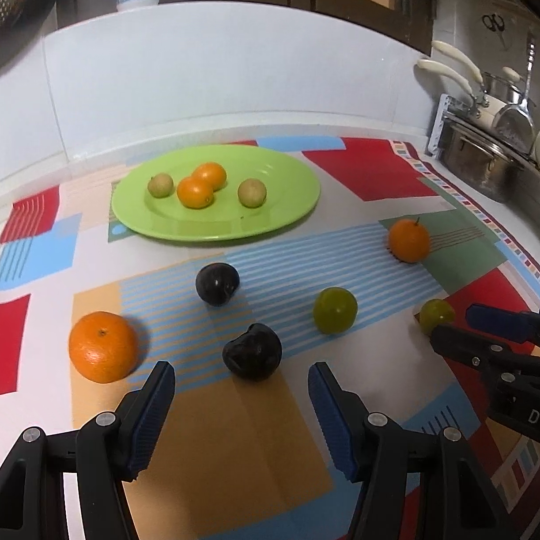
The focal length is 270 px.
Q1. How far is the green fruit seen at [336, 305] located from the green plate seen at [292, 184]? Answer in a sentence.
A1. distance from the green fruit seen at [336, 305] to the green plate seen at [292, 184] is roughly 6.8 inches

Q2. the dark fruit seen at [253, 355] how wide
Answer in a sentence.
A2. In reality, the dark fruit seen at [253, 355] is 1.2 inches wide.

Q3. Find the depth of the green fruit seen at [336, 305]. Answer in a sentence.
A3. The distance from the camera to the green fruit seen at [336, 305] is 6.0 inches.

